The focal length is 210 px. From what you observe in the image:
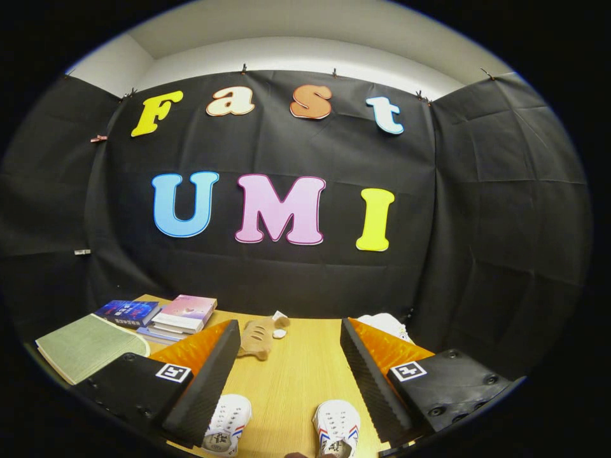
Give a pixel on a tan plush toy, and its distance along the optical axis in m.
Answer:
[258,337], 0.514 m

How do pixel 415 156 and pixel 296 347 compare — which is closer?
pixel 296 347

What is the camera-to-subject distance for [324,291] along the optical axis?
881 mm

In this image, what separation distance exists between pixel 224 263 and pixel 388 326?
2.273 ft

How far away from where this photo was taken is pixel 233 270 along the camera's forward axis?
0.844 metres

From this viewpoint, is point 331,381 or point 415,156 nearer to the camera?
point 331,381

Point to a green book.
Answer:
[85,346]

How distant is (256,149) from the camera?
2.688 ft

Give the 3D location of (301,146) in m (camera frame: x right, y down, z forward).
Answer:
(-0.014, -0.408, 0.839)

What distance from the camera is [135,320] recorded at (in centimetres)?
44.7

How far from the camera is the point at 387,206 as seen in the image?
35.04 inches

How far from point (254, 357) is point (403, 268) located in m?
0.787

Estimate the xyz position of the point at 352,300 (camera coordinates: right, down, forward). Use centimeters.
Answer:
(22.2, 37.6, 89.6)

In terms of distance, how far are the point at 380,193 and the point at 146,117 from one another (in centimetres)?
135.2

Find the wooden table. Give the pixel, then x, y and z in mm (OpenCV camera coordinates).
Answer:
(289,375), at (-36, 432, 410)

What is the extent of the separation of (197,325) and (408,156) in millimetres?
1179

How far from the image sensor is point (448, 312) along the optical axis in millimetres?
754

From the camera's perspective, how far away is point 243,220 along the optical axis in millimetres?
832

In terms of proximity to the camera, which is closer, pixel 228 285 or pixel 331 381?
pixel 331 381

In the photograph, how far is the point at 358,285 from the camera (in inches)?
35.21
